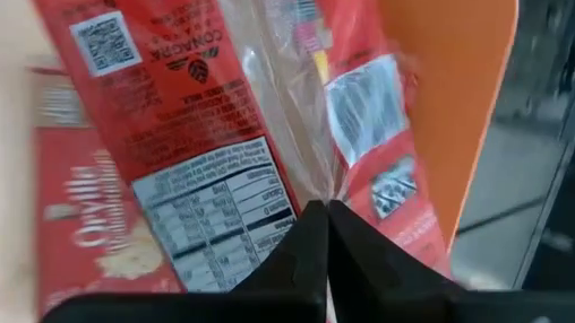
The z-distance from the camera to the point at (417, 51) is 293 millimeters.
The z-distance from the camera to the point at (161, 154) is 119 millimeters.
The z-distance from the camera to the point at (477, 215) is 3069 millimeters.
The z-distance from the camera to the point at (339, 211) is 96 millimeters.
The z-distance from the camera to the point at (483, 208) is 3118 millimeters.
